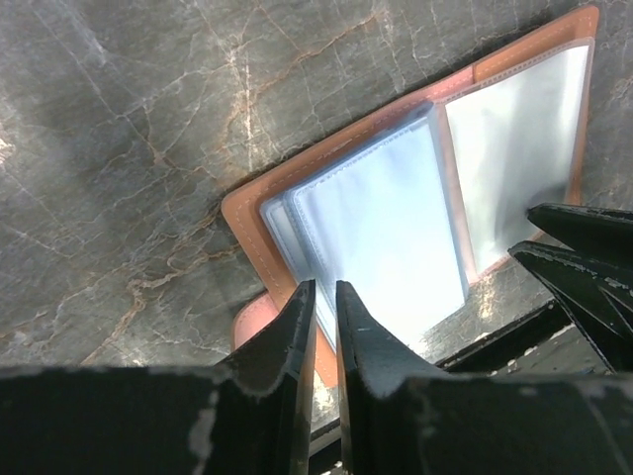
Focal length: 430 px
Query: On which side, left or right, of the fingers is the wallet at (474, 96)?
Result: Right.
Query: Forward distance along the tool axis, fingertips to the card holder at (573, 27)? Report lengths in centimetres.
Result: About 9.2 centimetres.
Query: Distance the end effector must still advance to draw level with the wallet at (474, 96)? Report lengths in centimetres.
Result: About 6.3 centimetres.
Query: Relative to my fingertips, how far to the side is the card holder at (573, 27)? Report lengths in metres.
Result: 0.099 metres to the right.
